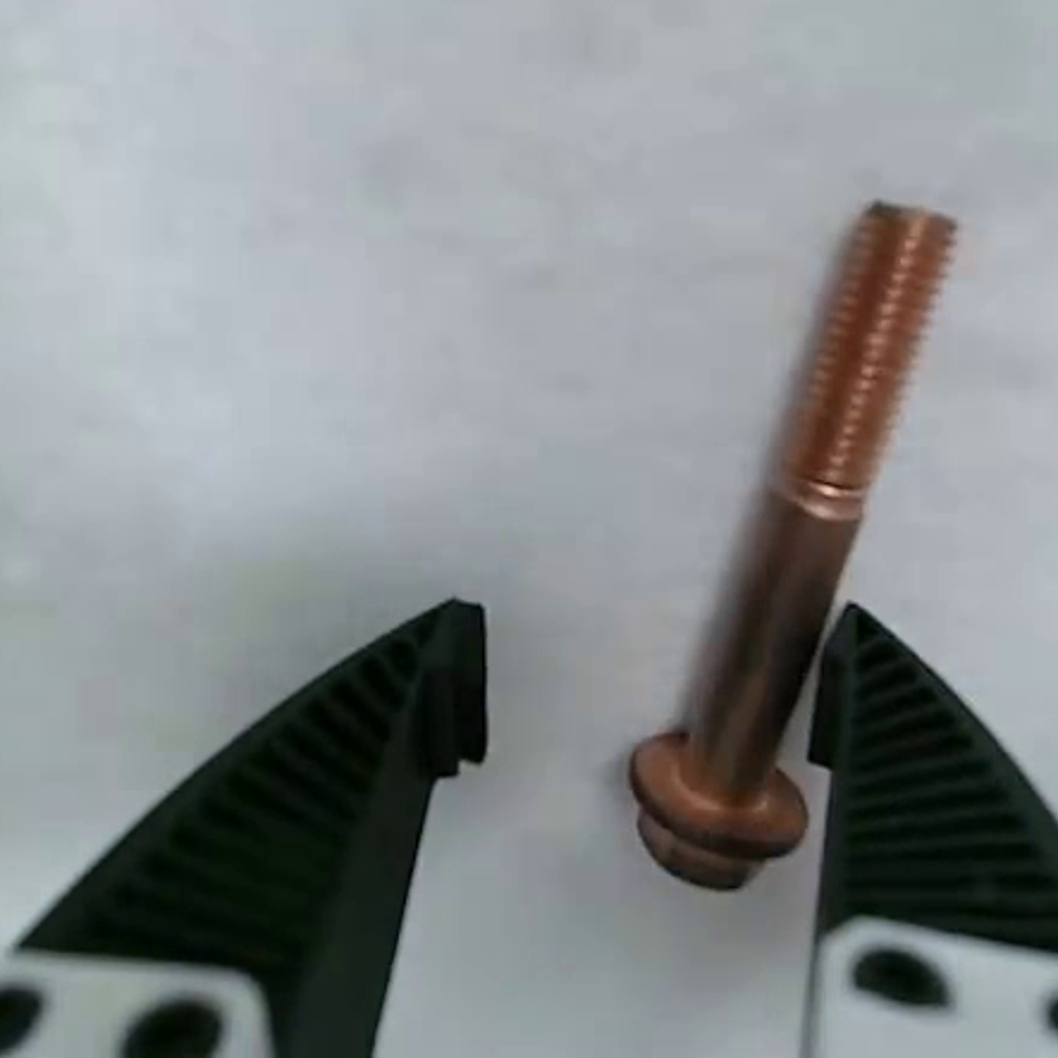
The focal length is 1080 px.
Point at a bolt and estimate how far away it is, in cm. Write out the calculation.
Position in the image: (789, 560)
Opposite edges: (696, 881), (867, 208)
Size in the image = sqrt((867 - 696)^2 + (881 - 208)^2) = 694 px
Actual size: about 8.4 cm
Distance from the camera = focal length * actual size / size in the image = 1080 * 8.4 / 694 = 13.1 cm
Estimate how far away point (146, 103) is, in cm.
11.0
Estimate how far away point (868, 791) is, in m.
0.09
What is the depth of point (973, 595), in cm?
13.3
